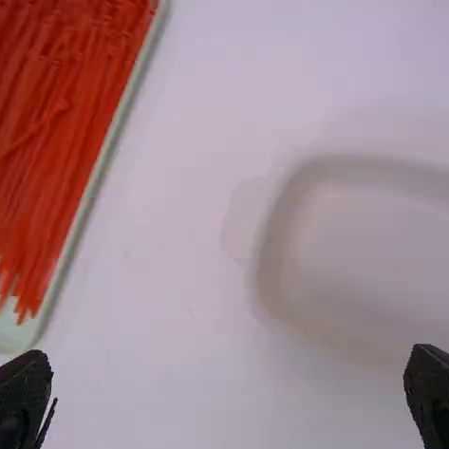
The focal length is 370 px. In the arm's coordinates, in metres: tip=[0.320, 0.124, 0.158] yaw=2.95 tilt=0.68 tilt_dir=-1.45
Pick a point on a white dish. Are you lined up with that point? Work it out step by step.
White dish: at (273, 265)
Spot straight below the gripper: (292, 326)
Offset right in the picture ≈ -0.012 m
Offset up in the picture ≈ 0.047 m
Picture right, in the arm's axes = (cos(yaw), sin(yaw)) = (cos(2.95), sin(2.95)) = (-0.982, 0.190)
Picture up, in the arm's axes = (-sin(yaw), cos(yaw)) = (-0.190, -0.982)
Move = offset right × picture right + offset up × picture up = -0.012 × (-0.982, 0.190) + 0.047 × (-0.190, -0.982) = (0.003, -0.048) m
Target = tip + move = (0.320, 0.124) + (0.003, -0.048) = (0.323, 0.076) m
Distance to move = √(0.003² + (-0.048)²) = 0.048 m
Lined up (within 0.02 m)? 0.048 ≥ 0.02, so no
